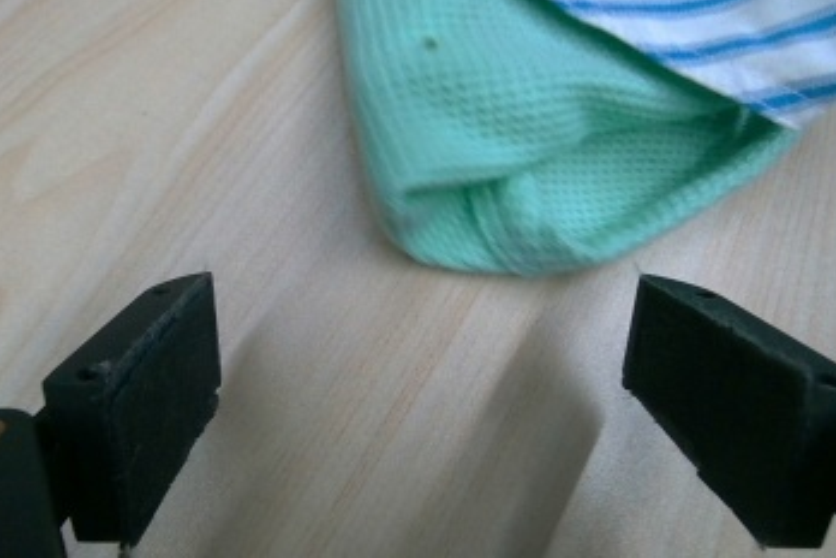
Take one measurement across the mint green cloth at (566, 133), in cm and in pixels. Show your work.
Physical size: about 6.2 cm
Edge pixels: (566, 15), (566, 268)
Size in the image = 268 - 15 = 253 px
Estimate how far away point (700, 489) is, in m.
0.106
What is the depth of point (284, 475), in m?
0.103
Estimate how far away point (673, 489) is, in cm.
10.5
